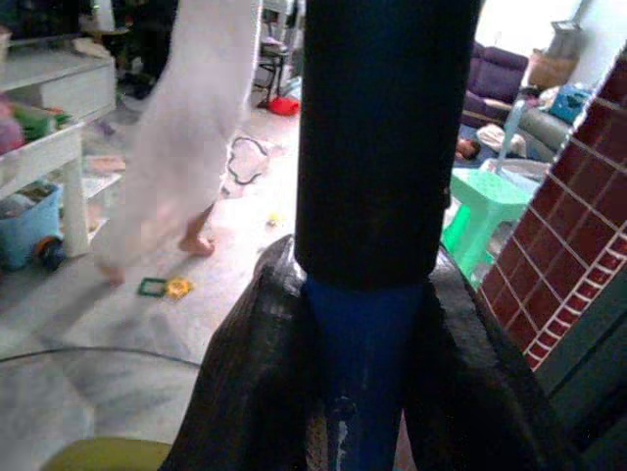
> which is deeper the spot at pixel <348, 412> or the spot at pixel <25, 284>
the spot at pixel <25, 284>
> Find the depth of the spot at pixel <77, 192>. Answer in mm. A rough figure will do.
1071 millimetres
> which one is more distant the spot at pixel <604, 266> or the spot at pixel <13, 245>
the spot at pixel <13, 245>
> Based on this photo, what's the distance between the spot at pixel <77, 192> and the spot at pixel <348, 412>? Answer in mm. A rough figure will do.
1198 millimetres
